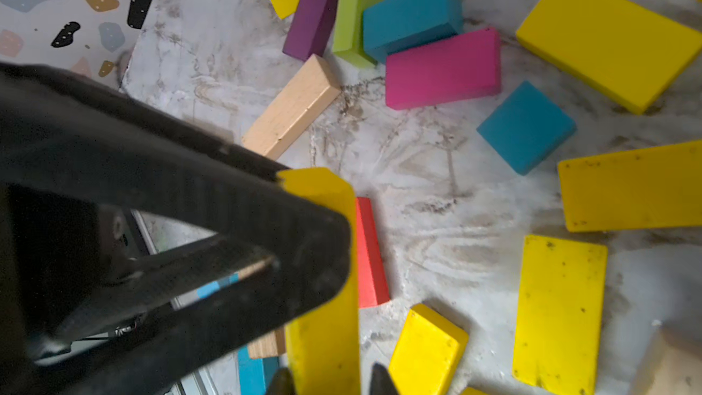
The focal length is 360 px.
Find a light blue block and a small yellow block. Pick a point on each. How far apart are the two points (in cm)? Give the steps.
Light blue block: pixel (527, 127), depth ≈ 16.3 cm
Small yellow block: pixel (598, 36), depth ≈ 14.9 cm
Gap across the image ≈ 4.0 cm
Depth gap = 16.3 - 14.9 = 1.4 cm
Distance = √(gap across the image² + depth gap²) = √(4.0² + 1.4²) = 4.2 cm
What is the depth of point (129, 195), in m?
0.054
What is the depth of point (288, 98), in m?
0.259
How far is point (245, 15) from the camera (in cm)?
32.0
